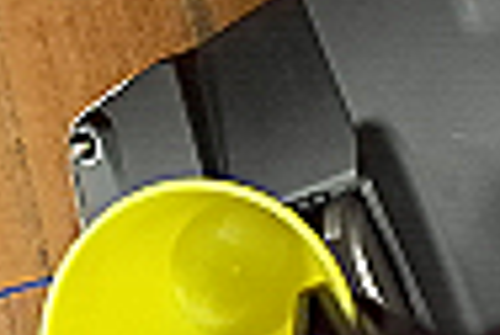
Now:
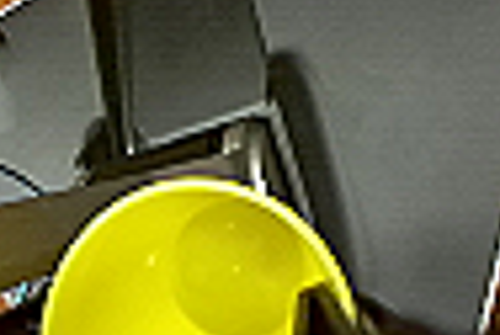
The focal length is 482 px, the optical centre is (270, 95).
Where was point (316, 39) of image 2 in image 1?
[400, 109]
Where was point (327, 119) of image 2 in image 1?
[420, 188]
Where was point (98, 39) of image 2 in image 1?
[192, 118]
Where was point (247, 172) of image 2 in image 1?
[349, 261]
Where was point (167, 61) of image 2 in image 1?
[257, 132]
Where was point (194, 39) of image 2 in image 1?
[279, 110]
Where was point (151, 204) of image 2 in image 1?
on the gripper
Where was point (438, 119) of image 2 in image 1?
out of view
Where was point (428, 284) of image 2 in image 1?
out of view
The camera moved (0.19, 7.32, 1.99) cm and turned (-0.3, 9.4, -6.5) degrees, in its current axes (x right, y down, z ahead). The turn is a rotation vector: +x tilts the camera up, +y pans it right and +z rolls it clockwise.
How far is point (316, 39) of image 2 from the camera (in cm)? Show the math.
Same point in image 1: (400, 109)
Lens distortion: small
Without the rotation = (400, 109) rotated by (0.3, -9.4, 6.5) degrees = (316, 116)
Disparity in y = 116 - 39 = 77 px
Pixels from centre = 116 - 95 = 21 px
Depth = (focal length * move down - pixels from centre * move ahead) / disparity = (482 * 7.32 - 21 * 1.99) / 77 = (3528.24 - 41.79) / 77 = 3486.45 / 77 = 45.3 cm
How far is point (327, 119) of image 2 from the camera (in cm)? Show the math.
Same point in image 1: (420, 188)
Lens distortion: small
Without the rotation = (420, 188) rotated by (0.3, -9.4, 6.5) degrees = (326, 194)
Disparity in y = 194 - 119 = 75 px
Pixels from centre = 194 - 95 = 99 px
Depth = (focal length * move down - pixels from centre * move ahead) / disparity = (482 * 7.32 - 99 * 1.99) / 75 = (3528.24 - 197.01) / 75 = 3331.23 / 75 = 44.4 cm
